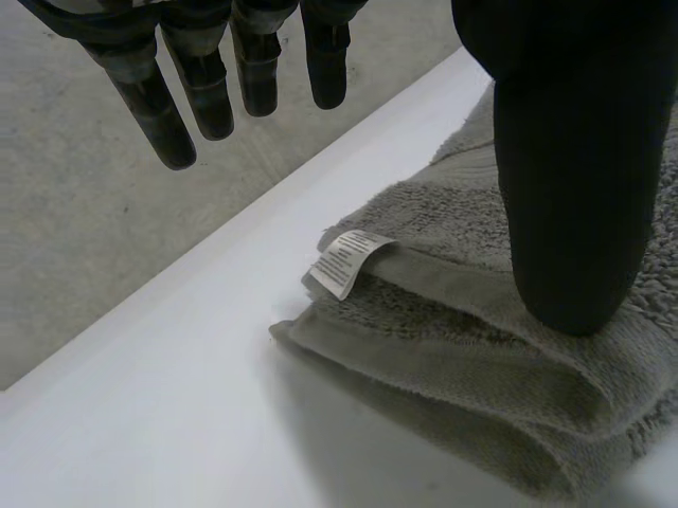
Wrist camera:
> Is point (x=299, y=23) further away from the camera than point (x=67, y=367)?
Yes.
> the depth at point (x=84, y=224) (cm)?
About 56.8 centimeters.
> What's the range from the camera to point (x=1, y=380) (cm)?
About 56.0 centimeters.
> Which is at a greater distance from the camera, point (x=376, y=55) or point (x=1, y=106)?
Point (x=376, y=55).
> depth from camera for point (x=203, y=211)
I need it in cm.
About 63.1 centimeters.
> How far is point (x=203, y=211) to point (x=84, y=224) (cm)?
About 16.0 centimeters.
